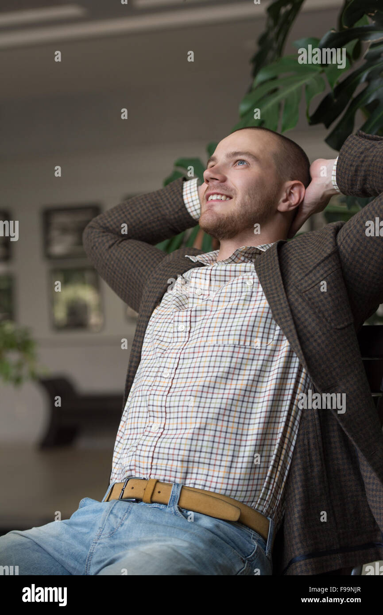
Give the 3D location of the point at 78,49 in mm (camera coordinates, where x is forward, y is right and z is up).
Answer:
(5230, -950, 2165)

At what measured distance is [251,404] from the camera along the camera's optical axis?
1.08m

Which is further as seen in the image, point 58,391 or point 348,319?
point 58,391

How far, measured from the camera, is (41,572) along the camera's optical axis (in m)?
1.04

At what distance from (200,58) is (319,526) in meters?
5.27

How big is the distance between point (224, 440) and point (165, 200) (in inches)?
27.6

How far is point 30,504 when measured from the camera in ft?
14.8

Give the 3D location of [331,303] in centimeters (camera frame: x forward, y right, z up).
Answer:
(108, 24, 1)

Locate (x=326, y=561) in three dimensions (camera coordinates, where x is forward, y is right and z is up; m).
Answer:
(1.04, 0.22, -0.42)

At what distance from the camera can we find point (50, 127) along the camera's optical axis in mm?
6852

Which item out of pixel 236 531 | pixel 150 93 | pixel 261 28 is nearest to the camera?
pixel 236 531

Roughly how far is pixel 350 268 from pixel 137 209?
2.14ft

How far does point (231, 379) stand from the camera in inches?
42.9

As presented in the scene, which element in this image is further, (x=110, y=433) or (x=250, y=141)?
(x=110, y=433)

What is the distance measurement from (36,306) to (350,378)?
6307 millimetres

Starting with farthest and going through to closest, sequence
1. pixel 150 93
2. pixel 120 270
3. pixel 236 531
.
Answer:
pixel 150 93 > pixel 120 270 > pixel 236 531

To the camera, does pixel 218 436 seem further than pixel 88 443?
No

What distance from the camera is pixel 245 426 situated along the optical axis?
1.07 metres

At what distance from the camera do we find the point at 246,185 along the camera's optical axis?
132 centimetres

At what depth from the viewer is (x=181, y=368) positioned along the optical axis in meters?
1.15

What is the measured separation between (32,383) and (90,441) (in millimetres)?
1142

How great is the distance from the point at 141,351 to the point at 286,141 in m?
0.57

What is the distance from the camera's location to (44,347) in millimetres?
6977
